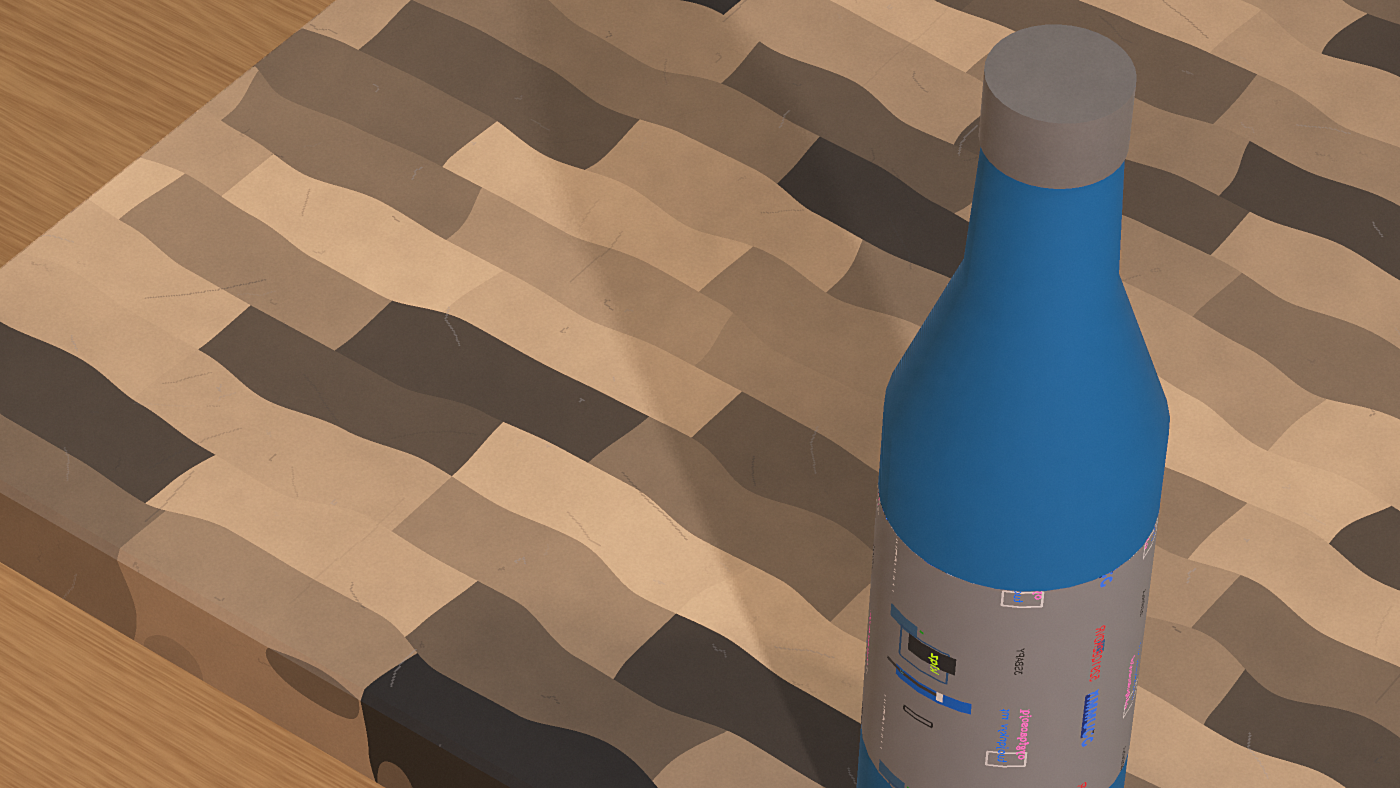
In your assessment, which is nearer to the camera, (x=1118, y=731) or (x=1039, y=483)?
(x=1039, y=483)

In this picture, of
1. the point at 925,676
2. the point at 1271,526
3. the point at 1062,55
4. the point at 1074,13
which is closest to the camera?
the point at 1062,55

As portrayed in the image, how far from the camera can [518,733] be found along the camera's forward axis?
3.822 ft

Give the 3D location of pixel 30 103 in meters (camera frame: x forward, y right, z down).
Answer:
(2.276, -0.304, -0.132)

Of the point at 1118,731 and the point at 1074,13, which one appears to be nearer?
the point at 1118,731

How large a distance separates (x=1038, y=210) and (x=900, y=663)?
0.425 feet

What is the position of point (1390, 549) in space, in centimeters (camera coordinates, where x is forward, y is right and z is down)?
(121.5, 16.8, 3.8)

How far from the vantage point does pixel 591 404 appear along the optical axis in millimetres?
1244

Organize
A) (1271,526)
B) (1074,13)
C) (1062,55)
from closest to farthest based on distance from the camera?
1. (1062,55)
2. (1271,526)
3. (1074,13)

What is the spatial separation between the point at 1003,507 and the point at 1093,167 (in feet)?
0.269

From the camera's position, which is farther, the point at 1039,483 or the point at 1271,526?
the point at 1271,526

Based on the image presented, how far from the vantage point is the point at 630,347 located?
1259 mm

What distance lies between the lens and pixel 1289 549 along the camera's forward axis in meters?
1.214

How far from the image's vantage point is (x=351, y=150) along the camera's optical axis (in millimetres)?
1310

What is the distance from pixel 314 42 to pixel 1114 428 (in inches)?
15.02

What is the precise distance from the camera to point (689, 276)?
127.9 centimetres

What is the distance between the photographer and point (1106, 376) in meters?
1.019

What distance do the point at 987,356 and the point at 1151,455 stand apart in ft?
0.149

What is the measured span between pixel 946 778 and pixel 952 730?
0.016 meters

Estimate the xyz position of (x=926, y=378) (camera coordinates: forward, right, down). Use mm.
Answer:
(1030, 47, -3)

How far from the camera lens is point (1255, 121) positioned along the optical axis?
4.356ft

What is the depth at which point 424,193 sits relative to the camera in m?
1.299

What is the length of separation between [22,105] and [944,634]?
1281mm
